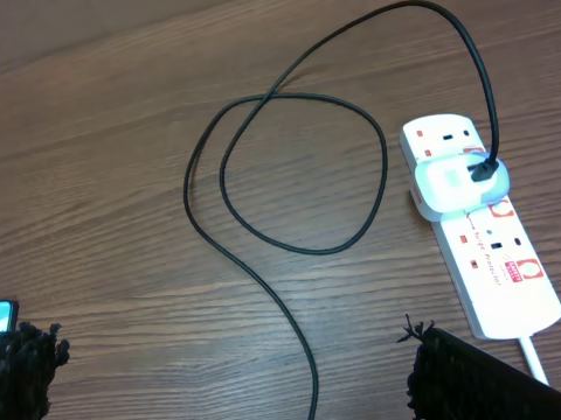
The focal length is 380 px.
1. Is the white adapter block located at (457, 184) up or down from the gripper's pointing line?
It's down.
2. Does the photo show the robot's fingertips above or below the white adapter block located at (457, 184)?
The robot's fingertips appear below the white adapter block located at (457, 184) in the photo.
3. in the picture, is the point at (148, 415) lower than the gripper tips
Yes.
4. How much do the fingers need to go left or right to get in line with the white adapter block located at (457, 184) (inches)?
7.0 inches to the right or so.
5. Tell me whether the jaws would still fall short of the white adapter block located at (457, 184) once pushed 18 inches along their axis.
no
